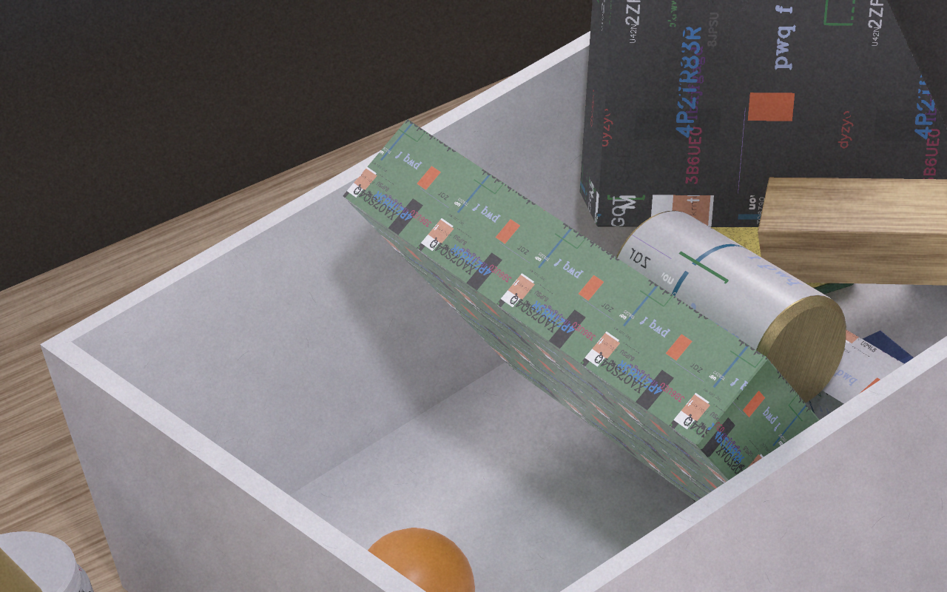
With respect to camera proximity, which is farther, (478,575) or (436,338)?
(436,338)

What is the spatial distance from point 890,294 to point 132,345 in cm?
45.6

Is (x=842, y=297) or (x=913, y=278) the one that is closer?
(x=913, y=278)

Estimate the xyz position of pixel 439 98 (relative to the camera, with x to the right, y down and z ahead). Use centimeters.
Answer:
(-2.3, -13.5, 217.3)

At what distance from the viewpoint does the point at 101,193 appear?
6.866ft

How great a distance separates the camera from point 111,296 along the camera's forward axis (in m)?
2.06

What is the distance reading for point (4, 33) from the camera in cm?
201.2

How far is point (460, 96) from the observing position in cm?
218.0

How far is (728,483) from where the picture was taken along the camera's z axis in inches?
58.59

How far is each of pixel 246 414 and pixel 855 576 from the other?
40.3cm

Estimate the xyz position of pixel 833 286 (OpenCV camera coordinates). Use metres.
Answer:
(0.213, -0.006, 1.891)

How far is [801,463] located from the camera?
1498 millimetres

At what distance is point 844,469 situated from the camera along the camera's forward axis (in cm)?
151.8

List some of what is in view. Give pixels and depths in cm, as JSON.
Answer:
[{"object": "box", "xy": [579, 318], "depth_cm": 154.7}]

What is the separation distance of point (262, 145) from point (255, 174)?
2.1 centimetres

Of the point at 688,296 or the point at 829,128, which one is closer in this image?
the point at 688,296

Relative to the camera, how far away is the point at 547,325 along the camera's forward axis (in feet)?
5.10

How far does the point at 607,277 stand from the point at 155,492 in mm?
284
